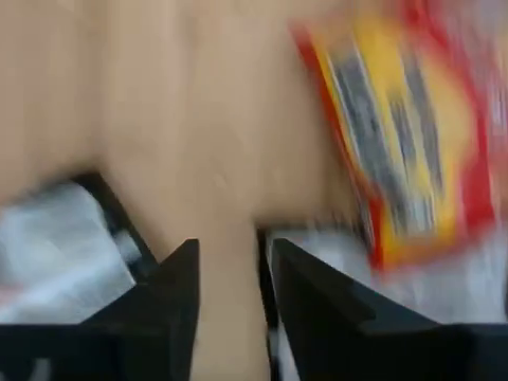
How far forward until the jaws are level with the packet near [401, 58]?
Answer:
Looks like 69 mm.
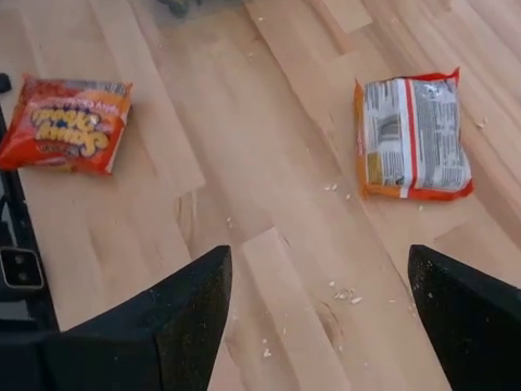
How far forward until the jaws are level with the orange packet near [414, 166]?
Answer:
Looks like 245 mm.
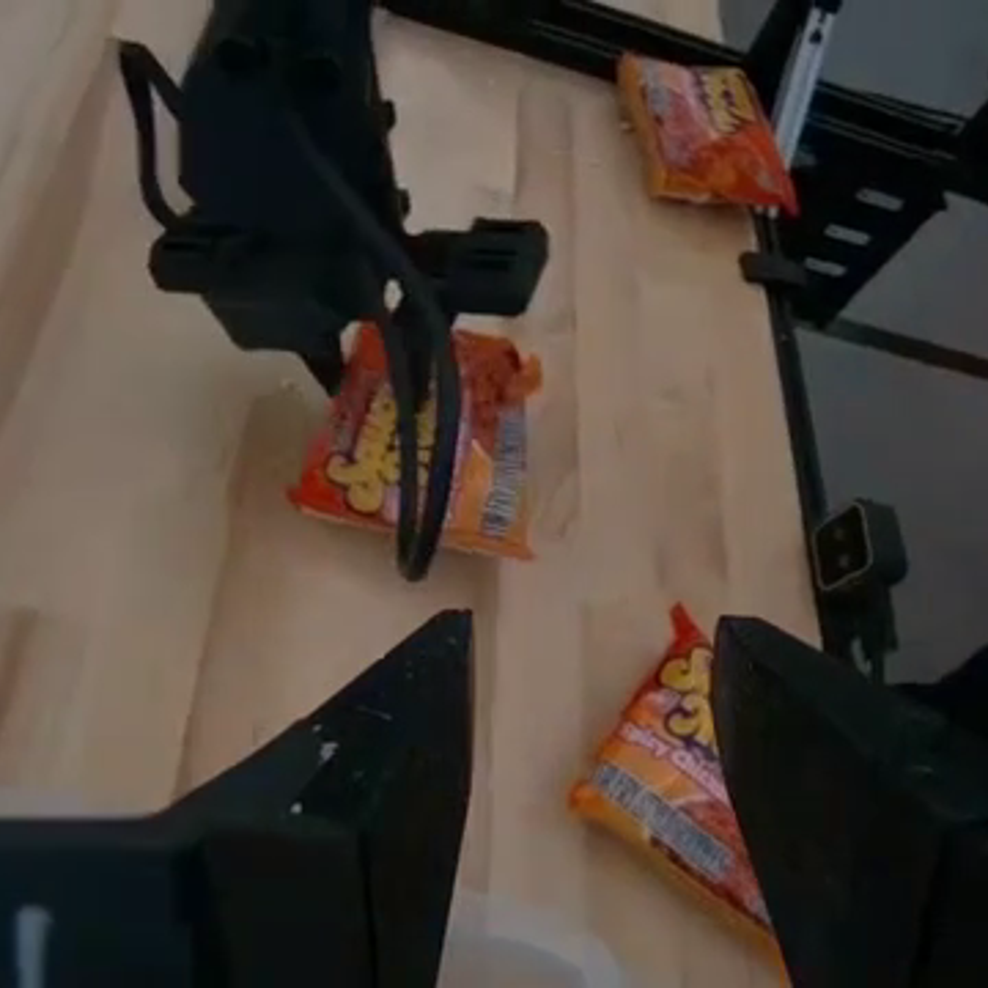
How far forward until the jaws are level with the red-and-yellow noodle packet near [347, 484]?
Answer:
Looks like 313 mm.
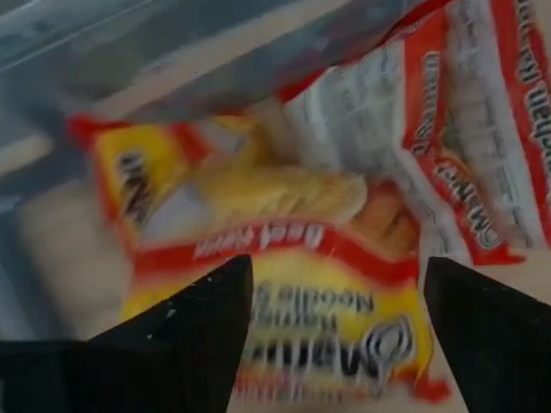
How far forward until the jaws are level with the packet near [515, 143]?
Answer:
Looks like 67 mm.
